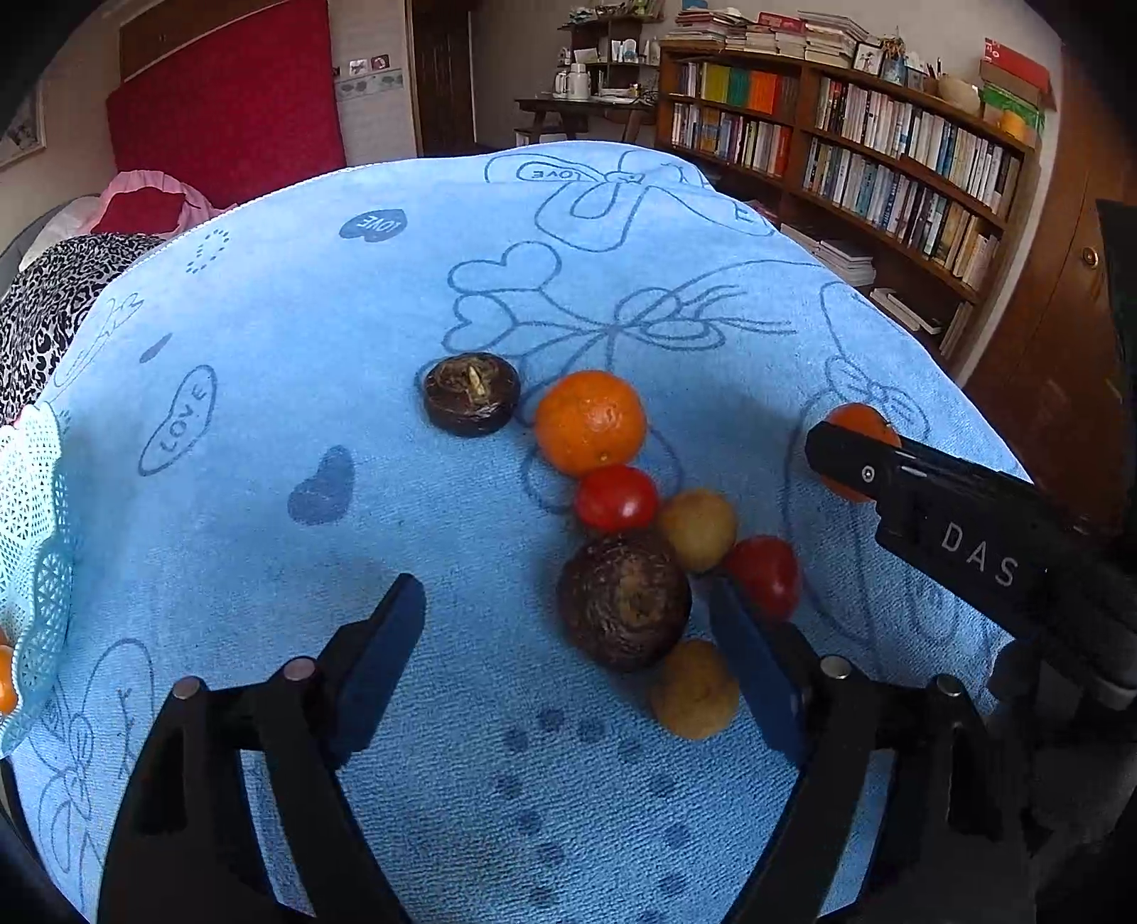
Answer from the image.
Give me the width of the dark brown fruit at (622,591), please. The dark brown fruit at (622,591): about 3.7cm.
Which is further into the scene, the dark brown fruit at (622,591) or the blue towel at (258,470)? That's the blue towel.
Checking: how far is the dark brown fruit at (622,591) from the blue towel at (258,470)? That's roughly 16.0cm.
